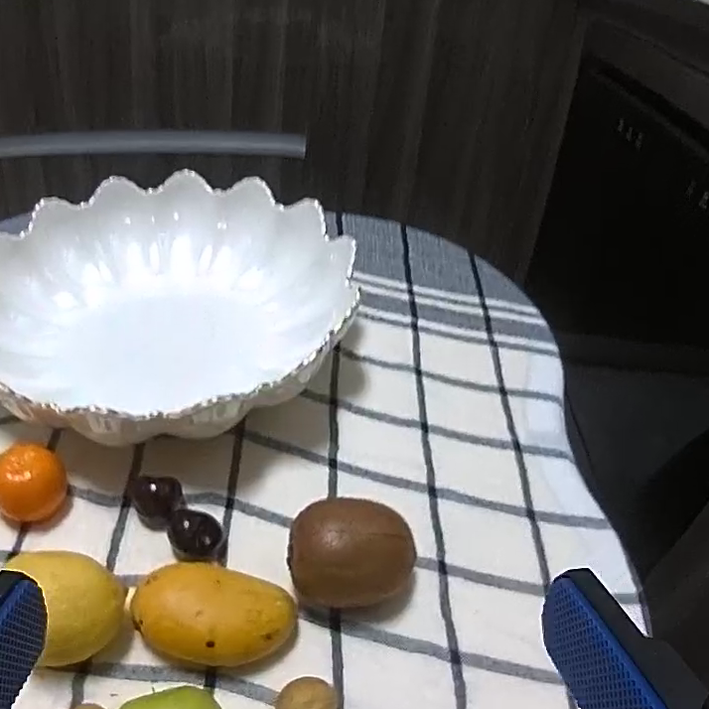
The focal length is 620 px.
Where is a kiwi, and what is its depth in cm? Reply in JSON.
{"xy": [353, 548], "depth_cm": 27.8}
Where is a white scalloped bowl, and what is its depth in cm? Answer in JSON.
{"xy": [182, 307], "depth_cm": 47.5}
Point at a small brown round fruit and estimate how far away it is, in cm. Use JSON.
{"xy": [309, 705], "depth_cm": 24.1}
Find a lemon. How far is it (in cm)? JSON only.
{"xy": [82, 598], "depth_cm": 24.7}
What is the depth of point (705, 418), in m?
0.505
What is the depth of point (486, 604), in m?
0.304
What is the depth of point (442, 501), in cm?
35.4
